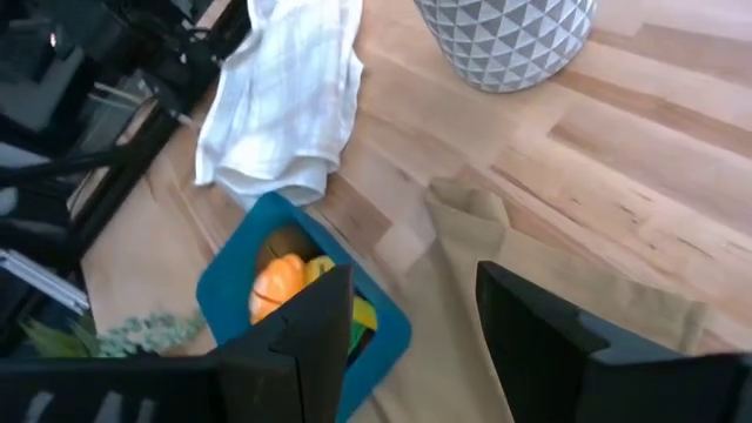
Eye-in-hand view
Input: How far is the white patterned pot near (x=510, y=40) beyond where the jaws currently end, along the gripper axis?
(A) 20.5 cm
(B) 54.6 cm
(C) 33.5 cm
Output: A
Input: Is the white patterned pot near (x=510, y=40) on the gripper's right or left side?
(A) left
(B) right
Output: B
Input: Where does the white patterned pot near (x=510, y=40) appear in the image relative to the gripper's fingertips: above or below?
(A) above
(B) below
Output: A
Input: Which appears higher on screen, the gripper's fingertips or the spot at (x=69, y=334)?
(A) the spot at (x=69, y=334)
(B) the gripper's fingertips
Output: B
